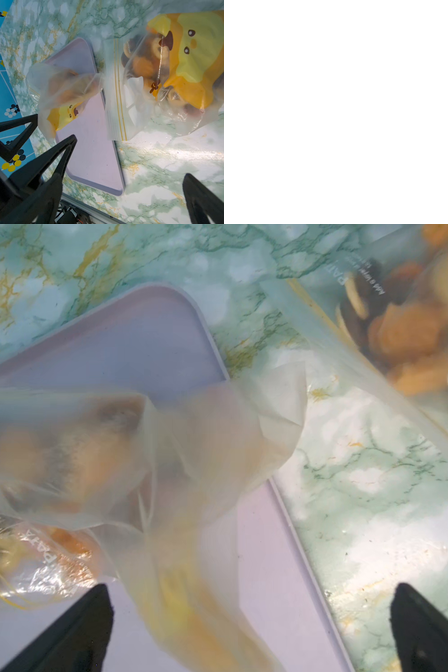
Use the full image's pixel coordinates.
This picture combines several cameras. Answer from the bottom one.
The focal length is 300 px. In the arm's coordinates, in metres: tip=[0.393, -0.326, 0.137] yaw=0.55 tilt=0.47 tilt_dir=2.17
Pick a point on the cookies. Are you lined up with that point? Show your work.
Cookies: at (3, 549)
Going straight down, the gripper lands at: (249, 504)
Gap right in the picture ≈ -0.139 m
Gap up in the picture ≈ -0.013 m
Picture right, in the arm's axes = (cos(yaw), sin(yaw)) = (cos(0.55), sin(0.55)) = (0.853, 0.523)
Picture up, in the arm's axes = (-sin(yaw), cos(yaw)) = (-0.523, 0.853)
Move = gap right · picture right + gap up · picture up = -0.139 · (0.853, 0.523) + (-0.013) · (-0.523, 0.853) = (-0.112, -0.084) m
Target = tip + move = (0.393, -0.326) + (-0.112, -0.084) = (0.281, -0.410) m
Length of the move = √((-0.112)² + (-0.084)²) = 0.140 m
Lined up (within 0.02 m)? 0.140 ≥ 0.02, so no
